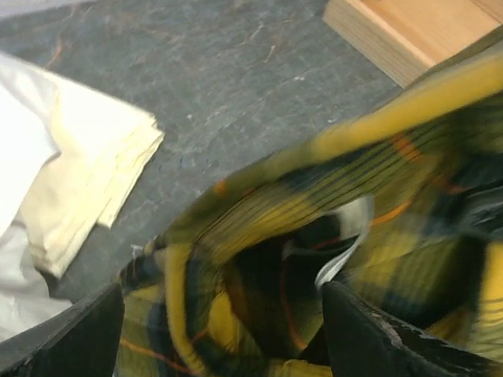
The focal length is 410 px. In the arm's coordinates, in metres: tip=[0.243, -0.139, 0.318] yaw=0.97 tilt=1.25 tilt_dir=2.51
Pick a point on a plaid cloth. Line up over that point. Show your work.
Plaid cloth: pixel (224, 376)
Spot straight below the gripper: (195, 360)
Error right in the picture: about 0.005 m
Error up in the picture: about -0.028 m
Picture right, in the arm's axes = (cos(yaw), sin(yaw)) = (cos(0.97), sin(0.97)) = (0.565, 0.825)
Picture up, in the arm's axes = (-sin(yaw), cos(yaw)) = (-0.825, 0.565)
Move = error right * picture right + error up * picture up = 0.005 * (0.565, 0.825) + (-0.028) * (-0.825, 0.565) = (0.026, -0.012) m
Goal = tip + move = (0.243, -0.139) + (0.026, -0.012) = (0.269, -0.151) m
Distance to move = sqrt(0.026^2 + (-0.012)^2) = 0.029 m
Already lined up (within 0.02 m)? 0.029 >= 0.02, so no
